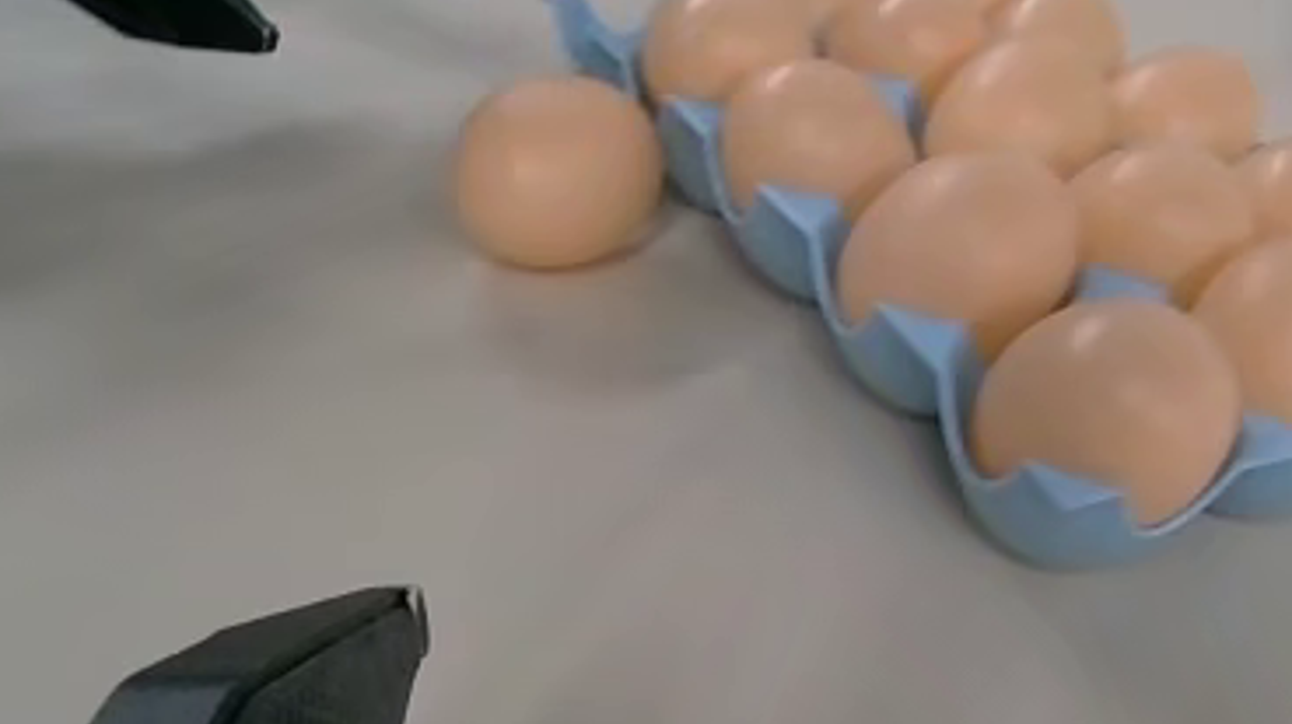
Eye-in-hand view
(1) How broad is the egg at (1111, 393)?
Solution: Approximately 4.0 centimeters
